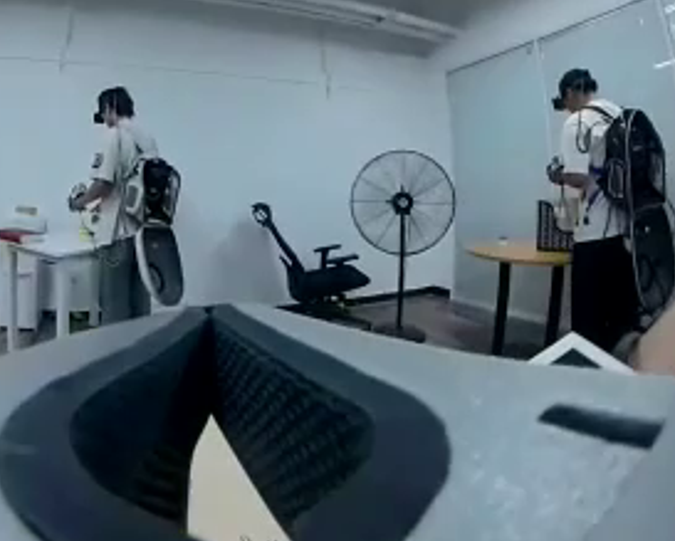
What depth does the camera see pixel (50, 11) at?
About 1.90 meters.
I need to know: is the standing fan at pixel (401, 211) over 7 meters from the camera?
No.
What's the spatial distance between pixel (490, 287) and the standing fan at pixel (401, 211)?
About 1.32 meters.
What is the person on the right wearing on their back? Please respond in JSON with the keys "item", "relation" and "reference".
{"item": "backpack", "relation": "on", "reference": "back of the person on the right"}
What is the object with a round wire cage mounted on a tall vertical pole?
It is a standing fan.
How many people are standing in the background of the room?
There are two people standing in the background.
